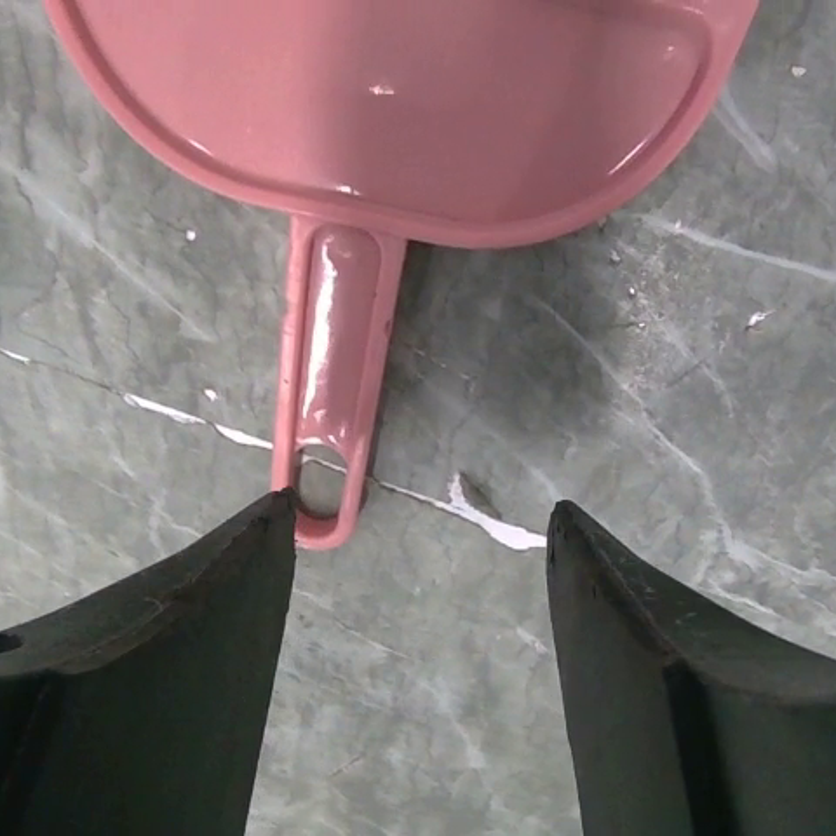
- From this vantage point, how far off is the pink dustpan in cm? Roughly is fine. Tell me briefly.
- 14 centimetres, roughly.
